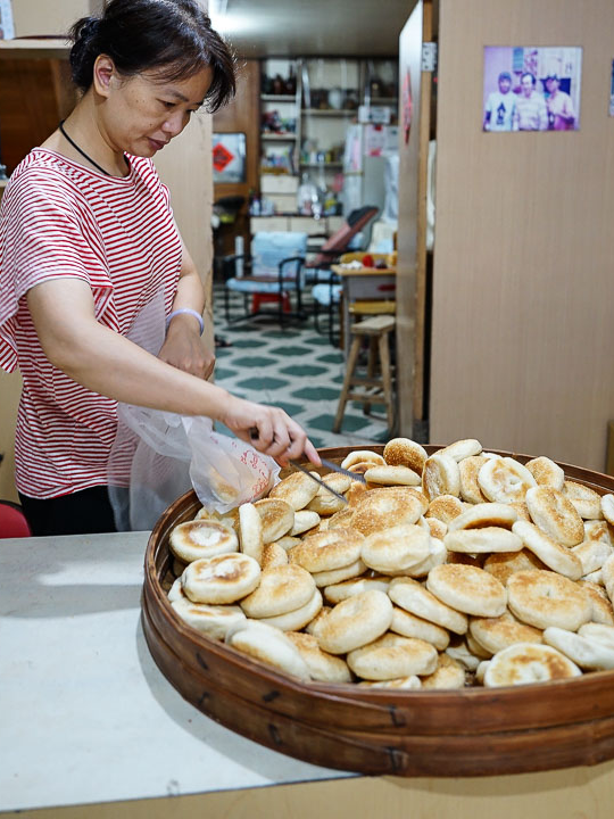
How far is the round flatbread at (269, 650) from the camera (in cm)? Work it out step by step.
Edges: (229, 635), (310, 675)
True size ~ 10.2 cm
Apparent size = sqrt((310 - 229)**2 + (675 - 635)**2) = 90 px
Focal length ~ 830 px
Depth = focal length * true size / apparent size = 830 * 10.2 / 90 = 94.1 cm
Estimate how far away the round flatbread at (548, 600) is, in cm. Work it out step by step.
Edges: (508, 601), (591, 601)
True size ~ 10.0 cm
Apparent size = 591 - 508 = 83 px
Depth = focal length * true size / apparent size = 830 * 10.0 / 83 = 100.0 cm
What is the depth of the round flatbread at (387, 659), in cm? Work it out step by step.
Edges: (346, 663), (437, 652)
True size ~ 10.2 cm
Apparent size = sqrt((437 - 346)**2 + (663 - 652)**2) = 92 px
Depth = focal length * true size / apparent size = 830 * 10.2 / 92 = 92.0 cm
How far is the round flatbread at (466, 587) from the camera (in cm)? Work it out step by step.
Edges: (429, 572), (507, 606)
True size ~ 10.2 cm
Apparent size = sqrt((507 - 429)**2 + (606 - 572)**2) = 85 px
Depth = focal length * true size / apparent size = 830 * 10.2 / 85 = 99.6 cm
